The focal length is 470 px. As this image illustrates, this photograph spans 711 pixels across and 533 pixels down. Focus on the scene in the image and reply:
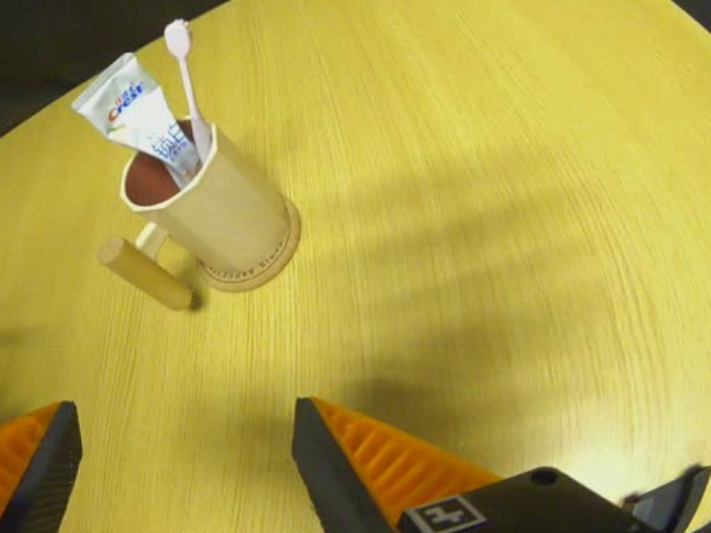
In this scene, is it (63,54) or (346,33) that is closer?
(346,33)

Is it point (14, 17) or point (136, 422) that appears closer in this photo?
point (136, 422)

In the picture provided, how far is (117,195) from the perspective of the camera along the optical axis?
43.8cm

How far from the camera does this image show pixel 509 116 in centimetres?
31.1

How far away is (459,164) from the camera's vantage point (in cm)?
31.2

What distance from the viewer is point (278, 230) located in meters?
0.324

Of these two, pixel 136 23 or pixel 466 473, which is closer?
pixel 466 473

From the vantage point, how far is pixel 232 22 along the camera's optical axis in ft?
1.699

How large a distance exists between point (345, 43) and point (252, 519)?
463mm

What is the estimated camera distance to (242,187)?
0.282 meters

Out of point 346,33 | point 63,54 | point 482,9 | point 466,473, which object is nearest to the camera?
point 466,473

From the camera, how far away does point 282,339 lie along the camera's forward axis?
300 mm

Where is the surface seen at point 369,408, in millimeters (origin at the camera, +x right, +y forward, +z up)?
(14, 260, -93)

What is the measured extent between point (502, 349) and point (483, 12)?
33.0cm

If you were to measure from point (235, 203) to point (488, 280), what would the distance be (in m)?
0.167

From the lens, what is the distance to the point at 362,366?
10.77 inches

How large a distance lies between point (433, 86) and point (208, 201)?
0.711 ft

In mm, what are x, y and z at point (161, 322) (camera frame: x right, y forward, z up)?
(-152, 341, -54)

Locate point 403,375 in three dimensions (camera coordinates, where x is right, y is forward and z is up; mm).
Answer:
(32, 263, -71)

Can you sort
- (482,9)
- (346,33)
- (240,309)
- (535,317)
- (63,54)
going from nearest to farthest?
(535,317)
(240,309)
(482,9)
(346,33)
(63,54)

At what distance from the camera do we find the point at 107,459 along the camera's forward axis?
0.292m

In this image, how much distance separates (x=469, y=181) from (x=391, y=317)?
11.3cm

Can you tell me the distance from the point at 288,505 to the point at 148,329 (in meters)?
0.199
